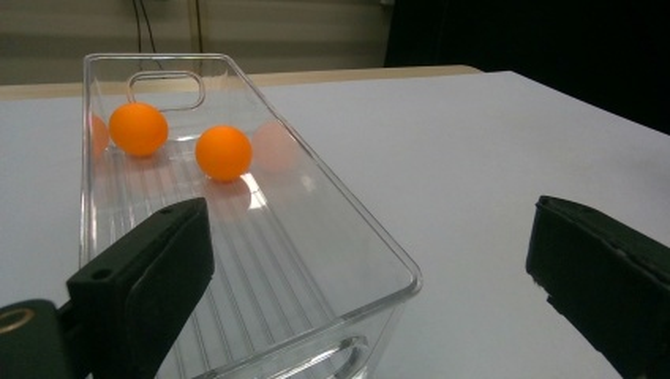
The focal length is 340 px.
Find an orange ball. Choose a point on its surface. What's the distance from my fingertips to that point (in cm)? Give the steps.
Where the fingertips would meet: at (364, 212), depth: about 11.4 cm
Orange ball: at (222, 146), depth: about 23.5 cm
Forward = object depth - fingertip depth = 23.5 - 11.4 = 12.1 cm
Right of the fingertips: about -8.7 cm
Down from the fingertips: about -3.7 cm
Straight-line distance = sqrt(forward^2 + right^2 + down^2) = sqrt(12.1^2 + (-8.7)^2 + (-3.7)^2) = 15.4 cm
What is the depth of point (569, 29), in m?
1.014
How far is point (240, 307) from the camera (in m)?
0.182
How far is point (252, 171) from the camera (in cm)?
27.5
